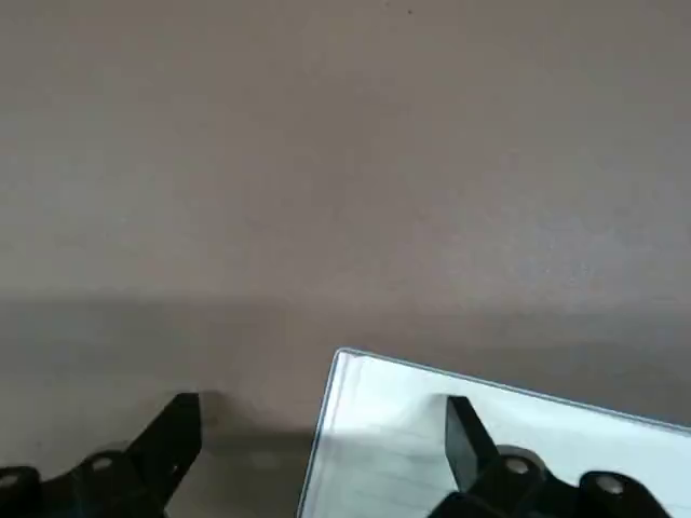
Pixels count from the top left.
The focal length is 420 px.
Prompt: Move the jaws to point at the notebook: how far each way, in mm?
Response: 19mm to the right and 17mm down in the gripper frame.

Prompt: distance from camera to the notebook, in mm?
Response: 144mm.

